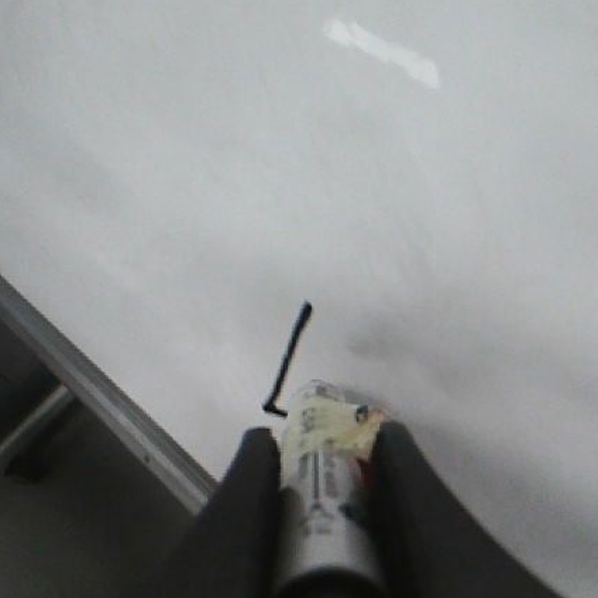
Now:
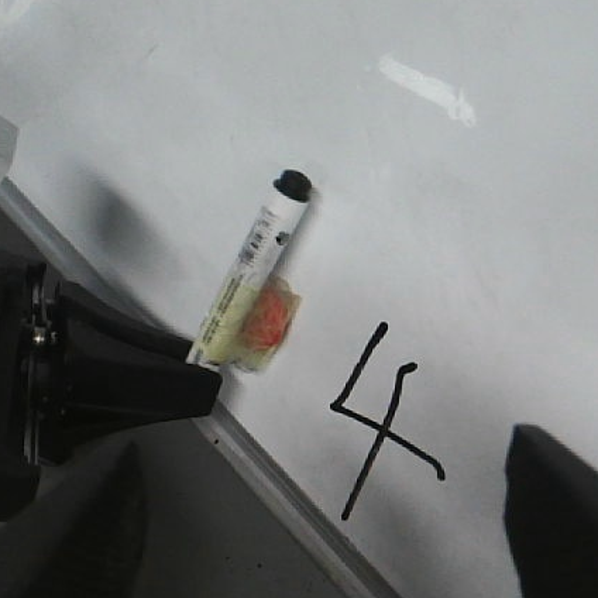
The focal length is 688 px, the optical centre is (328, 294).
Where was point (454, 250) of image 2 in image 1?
[373, 207]
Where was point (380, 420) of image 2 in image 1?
hidden
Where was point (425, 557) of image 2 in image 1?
hidden
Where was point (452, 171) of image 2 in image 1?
[359, 113]
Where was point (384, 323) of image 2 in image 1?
[306, 301]
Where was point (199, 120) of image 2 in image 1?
[79, 89]
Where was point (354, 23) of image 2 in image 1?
out of view
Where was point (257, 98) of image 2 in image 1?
[137, 54]
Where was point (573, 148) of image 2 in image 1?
[493, 67]
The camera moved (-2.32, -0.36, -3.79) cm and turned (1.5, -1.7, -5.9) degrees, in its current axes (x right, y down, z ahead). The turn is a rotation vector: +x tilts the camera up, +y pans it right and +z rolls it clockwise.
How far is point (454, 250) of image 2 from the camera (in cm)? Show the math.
Same point in image 1: (373, 207)
Lens distortion: small
Corrected for the turn = (373, 207) rotated by (-1.5, 1.7, 5.9) degrees = (401, 231)
Parallax in x = 401 - 454 = -53 px
Pixels from centre = 401 - 328 = 73 px
Depth = (focal length × move right - pixels from centre × move ahead) / parallax = (688 × (-2.32) - 73 × (-3.79)) / (-53) = (-1596.16 - (-276.67)) / (-53) = -1319.49 / (-53) = 24.9 cm
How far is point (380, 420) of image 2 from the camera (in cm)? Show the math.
Same point in image 1: hidden, so can't triangulate
Depth ≈ 28.0 cm
